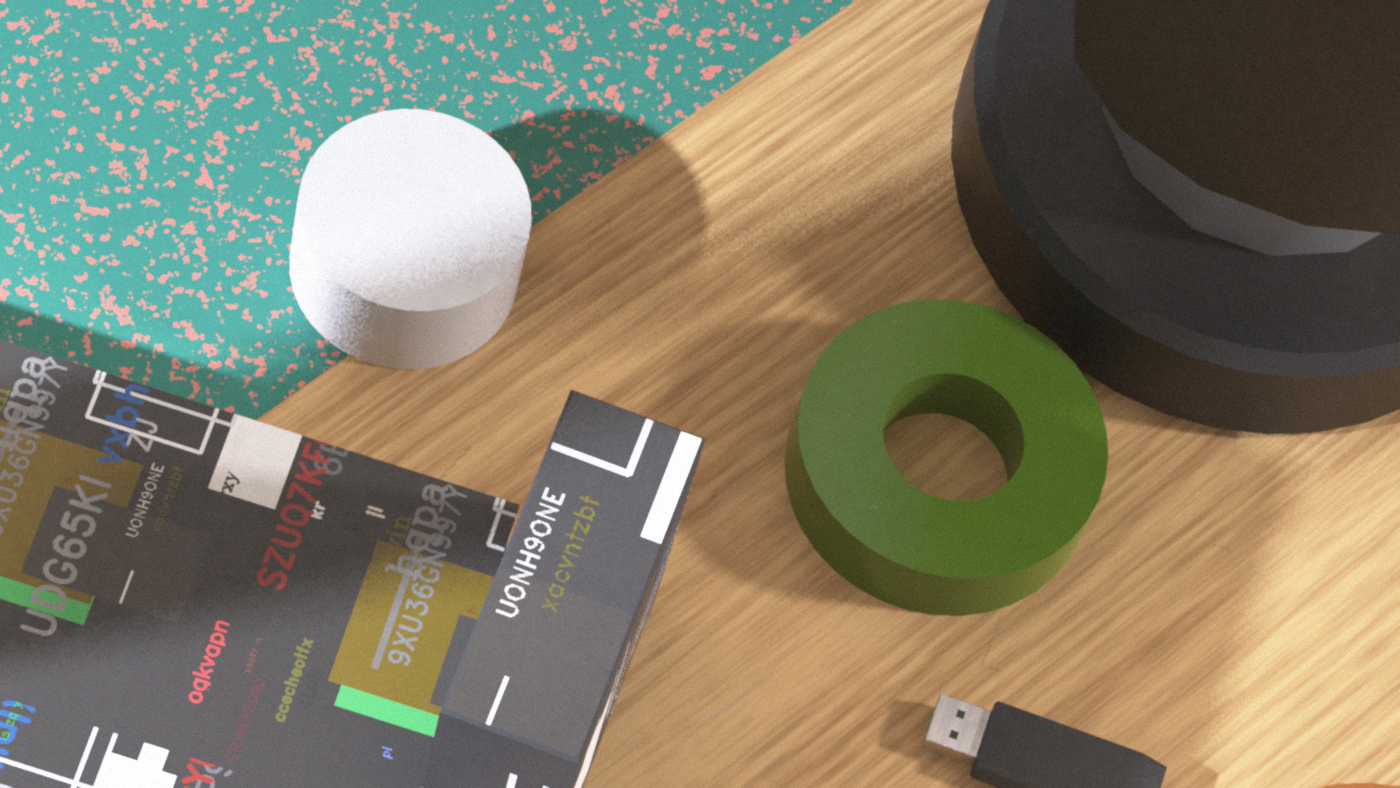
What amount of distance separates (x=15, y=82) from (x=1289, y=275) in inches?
11.52

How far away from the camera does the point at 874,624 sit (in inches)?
43.04

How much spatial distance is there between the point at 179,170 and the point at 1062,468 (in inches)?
8.33

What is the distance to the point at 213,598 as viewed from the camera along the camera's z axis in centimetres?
104.8

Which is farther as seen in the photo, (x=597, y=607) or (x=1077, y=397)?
(x=1077, y=397)

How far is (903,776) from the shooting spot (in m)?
1.077

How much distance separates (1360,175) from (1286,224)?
5.7 cm

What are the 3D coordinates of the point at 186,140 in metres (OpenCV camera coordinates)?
(-0.117, -0.058, 1.127)

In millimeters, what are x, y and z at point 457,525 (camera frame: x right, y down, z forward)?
(-52, 28, 1065)

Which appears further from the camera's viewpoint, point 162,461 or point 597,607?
point 162,461

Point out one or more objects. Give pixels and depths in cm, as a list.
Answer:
- box [566,603]: 99.7 cm

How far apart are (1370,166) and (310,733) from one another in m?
0.253

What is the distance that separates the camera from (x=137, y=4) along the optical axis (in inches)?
44.97

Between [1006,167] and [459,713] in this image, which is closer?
[459,713]

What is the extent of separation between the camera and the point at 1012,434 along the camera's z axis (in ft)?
3.634

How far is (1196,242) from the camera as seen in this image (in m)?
1.111

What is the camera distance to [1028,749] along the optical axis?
1.075 m

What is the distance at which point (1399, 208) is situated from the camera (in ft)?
3.446
